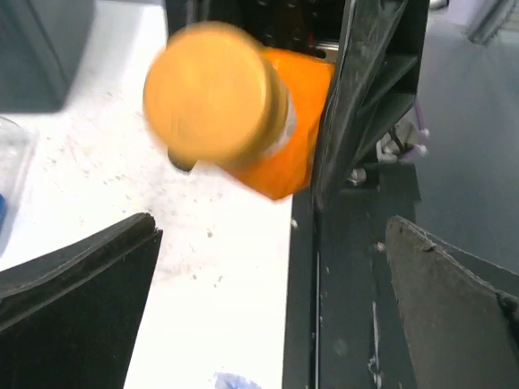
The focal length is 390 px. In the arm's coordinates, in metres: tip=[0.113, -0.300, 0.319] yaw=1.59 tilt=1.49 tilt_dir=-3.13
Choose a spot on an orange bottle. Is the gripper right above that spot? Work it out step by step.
Orange bottle: pixel (236, 92)
Where the gripper would land: (269, 222)
Offset right in the picture ≈ -0.014 m
Offset up in the picture ≈ 0.008 m
Picture right, in the arm's axes = (cos(yaw), sin(yaw)) = (cos(1.59), sin(1.59)) = (-0.019, 1.000)
Picture up, in the arm's axes = (-sin(yaw), cos(yaw)) = (-1.000, -0.019)
Move = offset right × picture right + offset up × picture up = -0.014 × (-0.019, 1.000) + 0.008 × (-1.000, -0.019) = (-0.008, -0.014) m
New position = tip + move = (0.113, -0.300) + (-0.008, -0.014) = (0.105, -0.314) m
Length of the move = √((-0.008)² + (-0.014)²) = 0.016 m
Lined up (within 0.02 m)? 0.016 < 0.02, so yes
